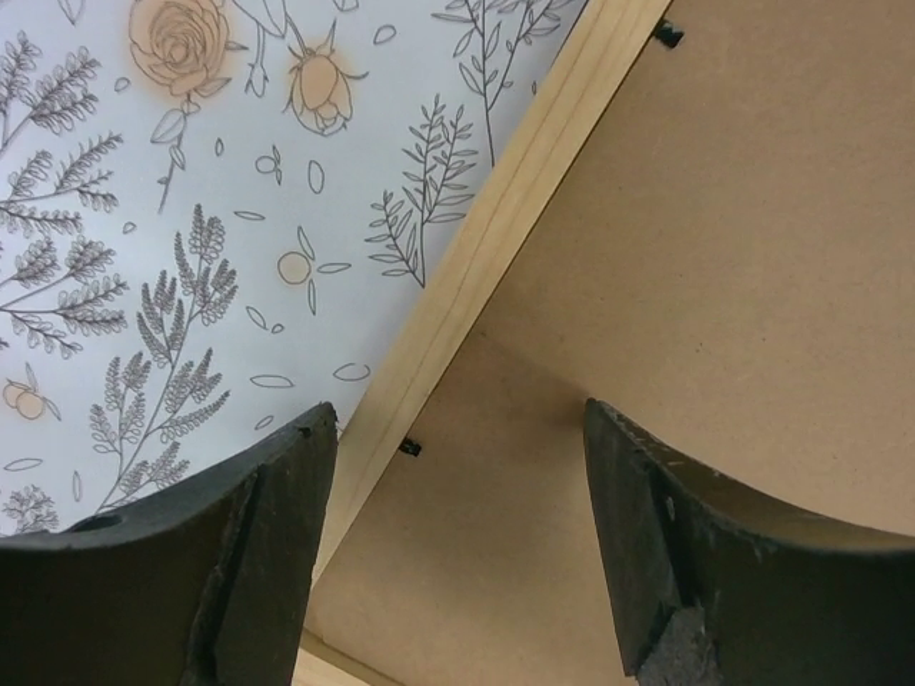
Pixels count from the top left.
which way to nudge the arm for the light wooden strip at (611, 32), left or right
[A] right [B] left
A

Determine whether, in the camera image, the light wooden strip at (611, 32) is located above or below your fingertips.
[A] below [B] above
B

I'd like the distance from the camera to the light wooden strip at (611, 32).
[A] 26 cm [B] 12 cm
B

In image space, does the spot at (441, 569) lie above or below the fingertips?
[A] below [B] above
A

